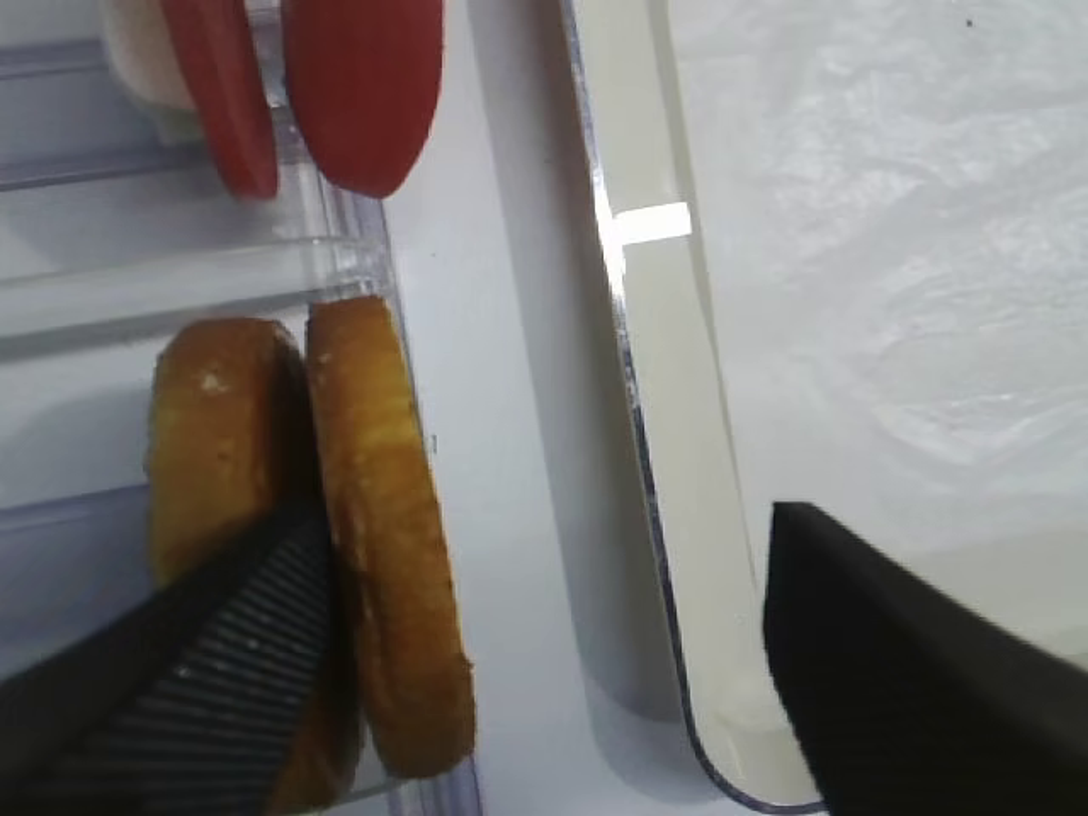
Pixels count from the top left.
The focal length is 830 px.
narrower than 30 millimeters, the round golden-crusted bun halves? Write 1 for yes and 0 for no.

1

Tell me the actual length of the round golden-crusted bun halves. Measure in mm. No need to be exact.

about 82 millimeters

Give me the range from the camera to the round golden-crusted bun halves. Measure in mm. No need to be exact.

about 124 millimeters

